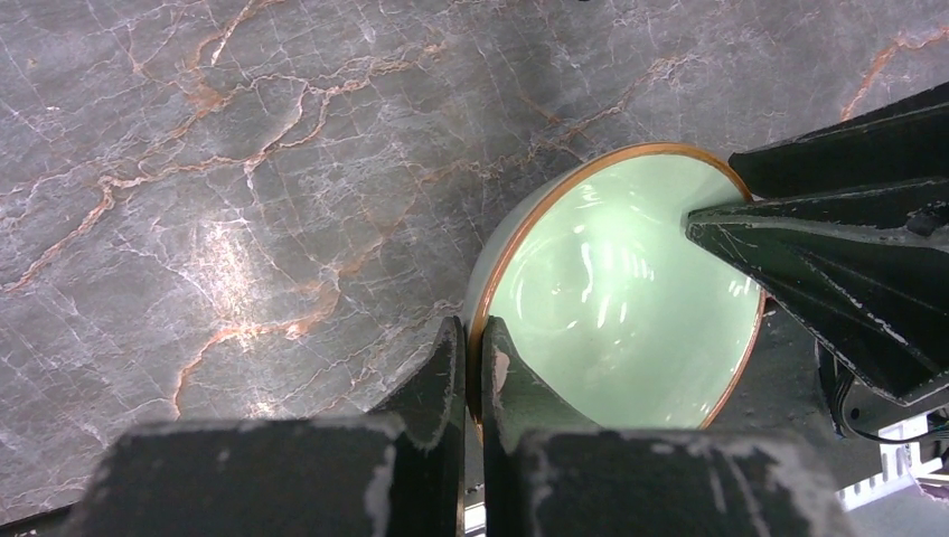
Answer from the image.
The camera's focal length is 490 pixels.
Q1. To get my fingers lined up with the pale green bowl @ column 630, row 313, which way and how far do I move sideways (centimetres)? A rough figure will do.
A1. right by 6 centimetres

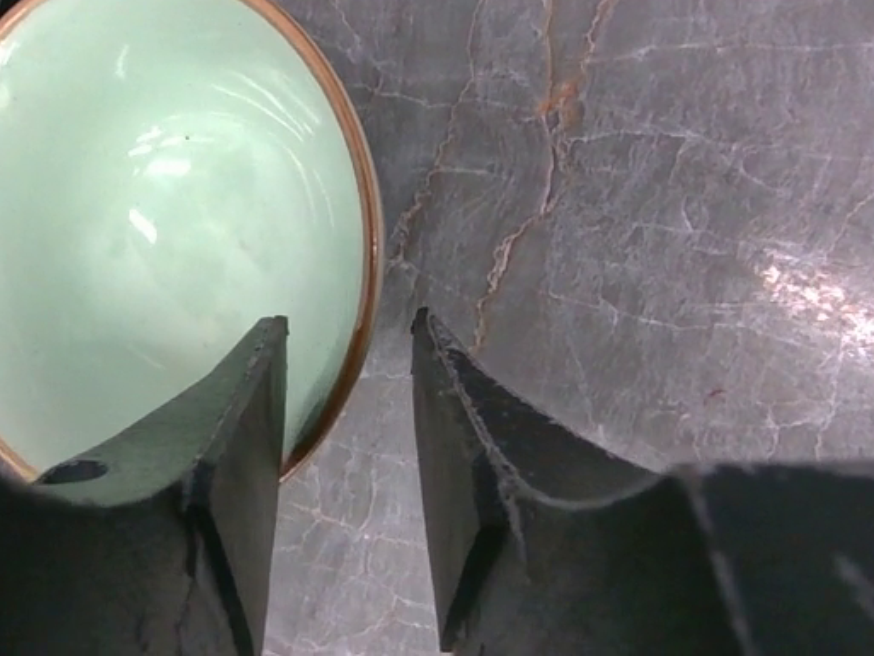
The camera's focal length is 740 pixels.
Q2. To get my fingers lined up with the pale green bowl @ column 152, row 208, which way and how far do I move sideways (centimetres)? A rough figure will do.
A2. left by 5 centimetres

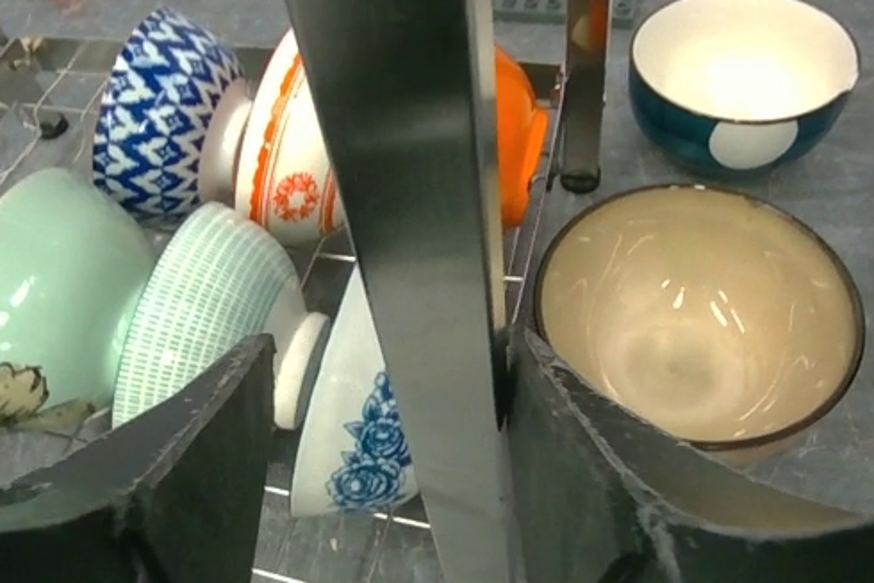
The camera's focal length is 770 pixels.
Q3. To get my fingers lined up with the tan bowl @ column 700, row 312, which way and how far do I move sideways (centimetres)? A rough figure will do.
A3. right by 14 centimetres

